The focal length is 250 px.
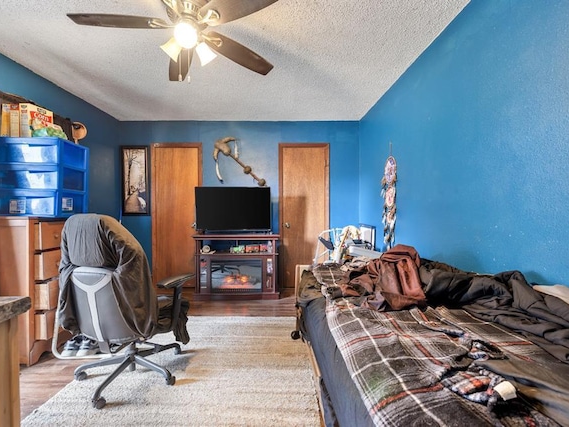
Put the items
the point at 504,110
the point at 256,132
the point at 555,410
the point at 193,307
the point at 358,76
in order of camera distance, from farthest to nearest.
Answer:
the point at 256,132 > the point at 193,307 > the point at 358,76 > the point at 504,110 > the point at 555,410

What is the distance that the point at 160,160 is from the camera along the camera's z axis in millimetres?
3522

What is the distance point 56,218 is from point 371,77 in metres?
2.93

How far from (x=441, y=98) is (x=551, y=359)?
1574mm

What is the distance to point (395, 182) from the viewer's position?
7.93 ft

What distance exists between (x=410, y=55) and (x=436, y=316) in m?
1.96

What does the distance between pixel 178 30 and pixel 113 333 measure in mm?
1753

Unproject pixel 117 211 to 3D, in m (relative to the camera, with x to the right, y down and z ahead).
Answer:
(-2.36, -0.03, 3.51)

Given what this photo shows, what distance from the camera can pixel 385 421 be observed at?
57cm

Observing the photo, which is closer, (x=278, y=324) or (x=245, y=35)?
(x=245, y=35)

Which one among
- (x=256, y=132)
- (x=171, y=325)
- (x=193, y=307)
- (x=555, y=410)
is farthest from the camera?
(x=256, y=132)

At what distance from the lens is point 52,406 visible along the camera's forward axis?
4.64ft

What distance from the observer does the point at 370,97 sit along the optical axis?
2.79 meters

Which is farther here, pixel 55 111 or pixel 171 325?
pixel 55 111

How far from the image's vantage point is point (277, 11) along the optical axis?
154cm

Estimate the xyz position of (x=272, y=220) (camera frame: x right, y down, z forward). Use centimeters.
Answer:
(-17, 10, 357)

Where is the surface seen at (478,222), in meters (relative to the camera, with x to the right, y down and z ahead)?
(1.09, 0.05, 1.43)

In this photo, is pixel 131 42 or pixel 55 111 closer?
pixel 131 42

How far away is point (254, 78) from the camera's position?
2.38 m

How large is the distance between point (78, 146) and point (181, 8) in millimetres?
1613

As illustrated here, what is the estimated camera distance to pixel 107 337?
1446 mm

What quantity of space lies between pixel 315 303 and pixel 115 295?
1.12 meters

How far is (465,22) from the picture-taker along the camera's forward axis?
1.50 m
